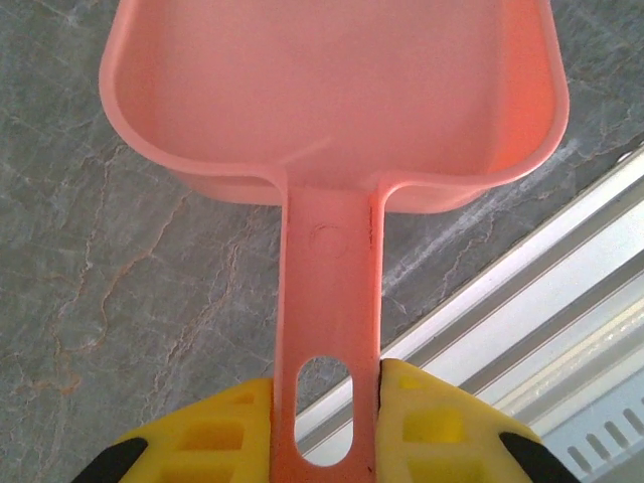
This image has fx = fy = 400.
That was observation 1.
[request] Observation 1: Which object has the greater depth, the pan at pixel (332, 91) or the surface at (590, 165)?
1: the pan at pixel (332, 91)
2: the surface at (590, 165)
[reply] 2
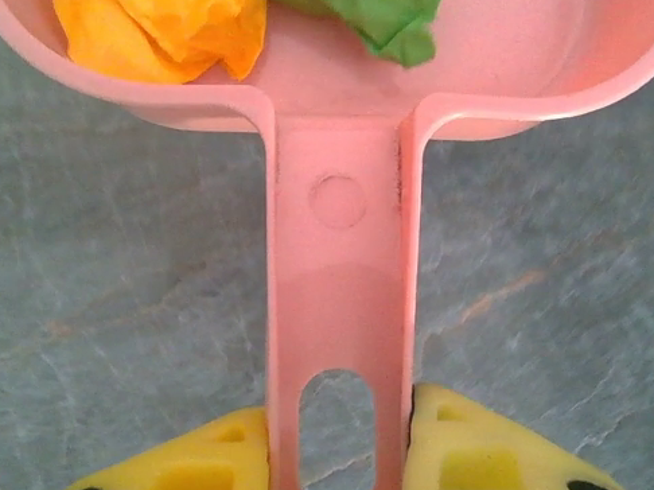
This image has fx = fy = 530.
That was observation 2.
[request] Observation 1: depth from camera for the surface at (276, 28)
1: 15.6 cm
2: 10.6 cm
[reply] 1
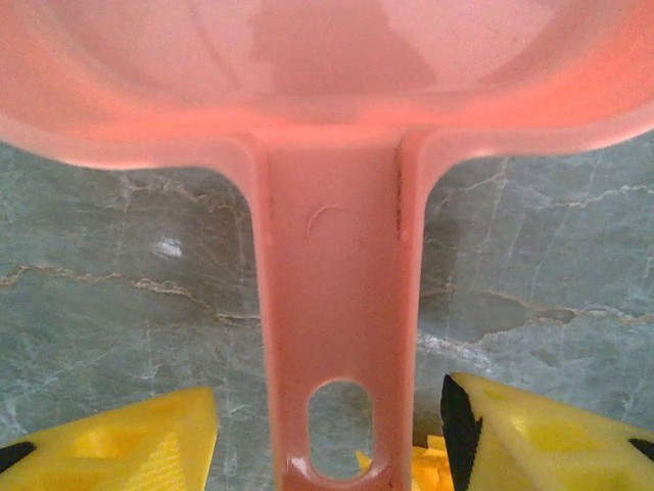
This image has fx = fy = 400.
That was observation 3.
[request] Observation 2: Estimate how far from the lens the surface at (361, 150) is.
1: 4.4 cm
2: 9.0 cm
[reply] 2
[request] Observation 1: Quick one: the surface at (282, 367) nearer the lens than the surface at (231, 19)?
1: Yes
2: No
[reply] 1
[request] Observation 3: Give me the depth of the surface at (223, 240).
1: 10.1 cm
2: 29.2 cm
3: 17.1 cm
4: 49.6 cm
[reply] 1
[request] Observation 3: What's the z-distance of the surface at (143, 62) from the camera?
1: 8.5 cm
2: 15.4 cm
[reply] 1
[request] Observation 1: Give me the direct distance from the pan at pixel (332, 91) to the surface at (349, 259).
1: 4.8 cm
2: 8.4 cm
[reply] 2
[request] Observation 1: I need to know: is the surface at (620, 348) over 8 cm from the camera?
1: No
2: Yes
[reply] 2
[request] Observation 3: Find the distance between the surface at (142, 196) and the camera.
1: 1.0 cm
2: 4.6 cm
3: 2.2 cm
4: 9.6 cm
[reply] 4
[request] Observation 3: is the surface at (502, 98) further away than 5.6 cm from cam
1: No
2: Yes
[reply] 2
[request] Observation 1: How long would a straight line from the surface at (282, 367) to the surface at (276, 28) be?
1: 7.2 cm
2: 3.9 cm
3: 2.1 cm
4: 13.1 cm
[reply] 4
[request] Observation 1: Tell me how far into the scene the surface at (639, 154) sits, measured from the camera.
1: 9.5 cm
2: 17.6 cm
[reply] 2
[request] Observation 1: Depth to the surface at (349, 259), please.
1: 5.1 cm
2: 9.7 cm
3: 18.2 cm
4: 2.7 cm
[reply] 2
